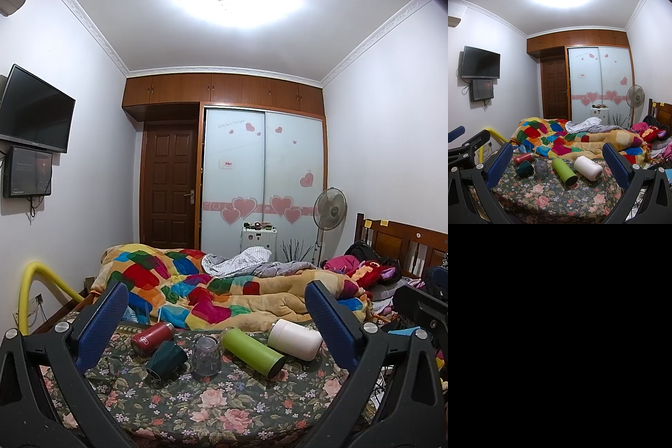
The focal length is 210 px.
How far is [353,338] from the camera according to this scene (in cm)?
6.6

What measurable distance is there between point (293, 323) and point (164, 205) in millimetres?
2683

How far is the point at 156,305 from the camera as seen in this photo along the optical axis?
78.7cm

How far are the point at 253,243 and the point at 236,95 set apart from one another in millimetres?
1675

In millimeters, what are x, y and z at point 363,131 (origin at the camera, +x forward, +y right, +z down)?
(1493, 1282, -832)

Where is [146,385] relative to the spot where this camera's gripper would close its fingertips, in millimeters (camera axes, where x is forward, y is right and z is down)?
(212, -163, 324)

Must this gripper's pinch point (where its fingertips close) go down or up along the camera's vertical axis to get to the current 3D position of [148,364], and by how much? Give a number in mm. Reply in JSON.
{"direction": "down", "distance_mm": 273}

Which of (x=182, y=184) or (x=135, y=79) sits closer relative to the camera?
(x=135, y=79)

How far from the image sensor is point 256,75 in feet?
6.825

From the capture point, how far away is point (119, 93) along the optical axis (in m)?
1.947

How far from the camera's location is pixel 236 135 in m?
2.255

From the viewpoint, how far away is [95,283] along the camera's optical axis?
888 mm

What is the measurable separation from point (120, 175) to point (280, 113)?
6.876 ft

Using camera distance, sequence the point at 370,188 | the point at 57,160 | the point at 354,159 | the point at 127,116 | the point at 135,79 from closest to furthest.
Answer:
the point at 57,160 → the point at 370,188 → the point at 354,159 → the point at 135,79 → the point at 127,116

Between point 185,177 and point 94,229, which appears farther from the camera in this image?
point 185,177

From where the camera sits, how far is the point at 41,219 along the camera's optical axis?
1036 mm

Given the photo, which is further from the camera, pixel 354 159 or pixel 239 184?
pixel 239 184

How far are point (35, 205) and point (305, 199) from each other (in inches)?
101.78

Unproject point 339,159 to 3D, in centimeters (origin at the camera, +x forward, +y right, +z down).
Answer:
(200.9, 127.7, -70.4)

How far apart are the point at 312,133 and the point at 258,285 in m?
2.099

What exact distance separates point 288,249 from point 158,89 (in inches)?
96.36

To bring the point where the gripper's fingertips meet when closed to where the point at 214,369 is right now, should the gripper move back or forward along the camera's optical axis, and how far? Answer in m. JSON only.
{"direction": "forward", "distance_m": 0.272}

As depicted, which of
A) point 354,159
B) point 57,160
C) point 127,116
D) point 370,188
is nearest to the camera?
point 57,160

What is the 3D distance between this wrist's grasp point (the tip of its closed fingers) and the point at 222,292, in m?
0.901

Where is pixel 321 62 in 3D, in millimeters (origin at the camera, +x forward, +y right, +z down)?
(1616, 1080, -1747)

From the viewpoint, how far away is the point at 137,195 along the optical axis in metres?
2.865

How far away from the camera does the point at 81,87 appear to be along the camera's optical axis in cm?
121.4
